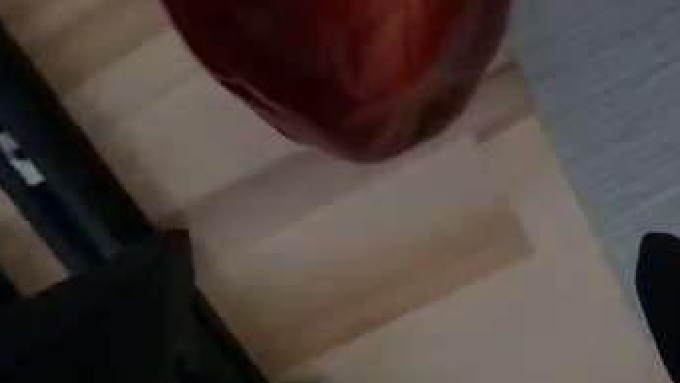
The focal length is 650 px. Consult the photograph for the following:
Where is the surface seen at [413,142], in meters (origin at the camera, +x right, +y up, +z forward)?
(0.016, 0.011, 0.142)

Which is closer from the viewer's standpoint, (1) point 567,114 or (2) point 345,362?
(1) point 567,114

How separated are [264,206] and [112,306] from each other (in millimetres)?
125

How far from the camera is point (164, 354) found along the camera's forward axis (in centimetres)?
9.6

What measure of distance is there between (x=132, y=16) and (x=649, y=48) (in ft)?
0.48

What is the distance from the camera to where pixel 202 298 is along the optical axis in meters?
0.22

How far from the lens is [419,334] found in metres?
0.22

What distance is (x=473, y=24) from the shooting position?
120 millimetres

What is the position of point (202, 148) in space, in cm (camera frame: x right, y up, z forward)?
(-4.2, 1.3, 19.8)

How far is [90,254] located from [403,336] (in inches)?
4.04

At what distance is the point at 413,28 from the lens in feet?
0.36

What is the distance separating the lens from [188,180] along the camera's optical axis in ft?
0.67

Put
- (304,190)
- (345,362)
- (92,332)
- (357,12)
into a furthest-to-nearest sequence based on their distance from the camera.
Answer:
(345,362) → (304,190) → (357,12) → (92,332)

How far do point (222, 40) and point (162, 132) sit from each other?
0.285 ft

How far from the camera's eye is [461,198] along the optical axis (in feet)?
0.65

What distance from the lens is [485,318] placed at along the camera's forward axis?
8.47 inches

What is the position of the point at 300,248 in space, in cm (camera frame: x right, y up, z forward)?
(-1.3, -1.8, 20.9)

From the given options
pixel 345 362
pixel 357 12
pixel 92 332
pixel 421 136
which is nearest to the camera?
pixel 92 332

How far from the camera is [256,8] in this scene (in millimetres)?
109

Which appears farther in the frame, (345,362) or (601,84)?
(345,362)

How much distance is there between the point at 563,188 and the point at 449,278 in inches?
1.82

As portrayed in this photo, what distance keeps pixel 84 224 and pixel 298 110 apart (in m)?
0.10

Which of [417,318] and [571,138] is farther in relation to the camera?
[417,318]
